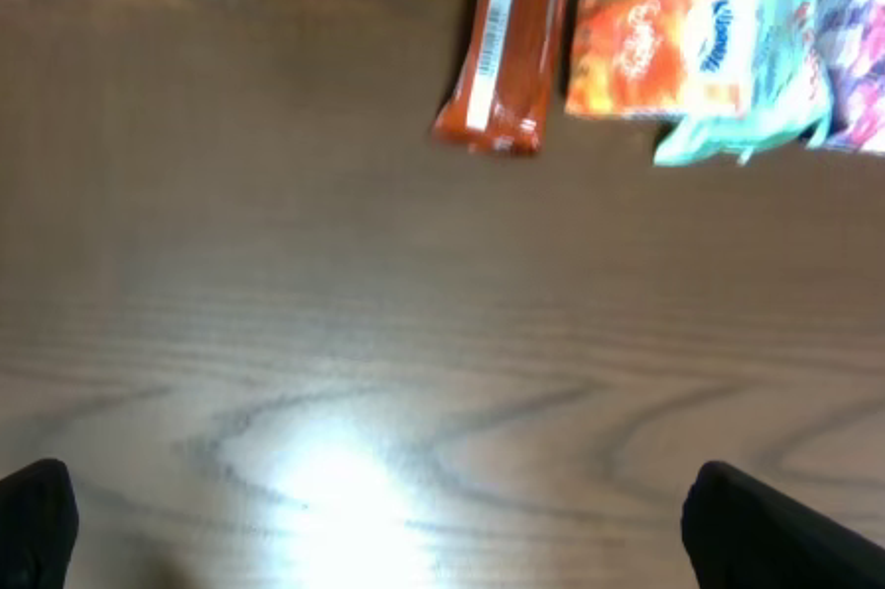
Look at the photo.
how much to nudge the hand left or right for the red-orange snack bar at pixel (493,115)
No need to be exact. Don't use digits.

right by fifty-two millimetres

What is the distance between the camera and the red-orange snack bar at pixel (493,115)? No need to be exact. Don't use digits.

two hundred eighty-eight millimetres

